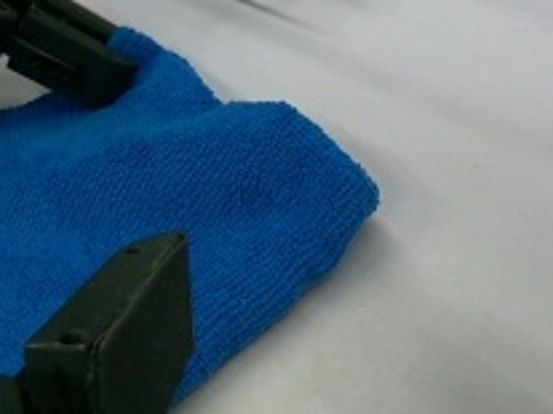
Where along the depth axis is the surface at 233,25, counting from the camera? Use a full sentence.
The estimated depth of the surface at 233,25 from the camera is 10.3 inches.
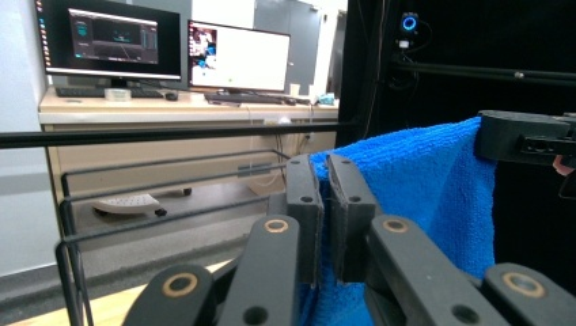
Where along the depth axis is the surface at 311,147, counting from the camera? Use a full sentence.
The estimated depth of the surface at 311,147 from the camera is 69.8 inches.
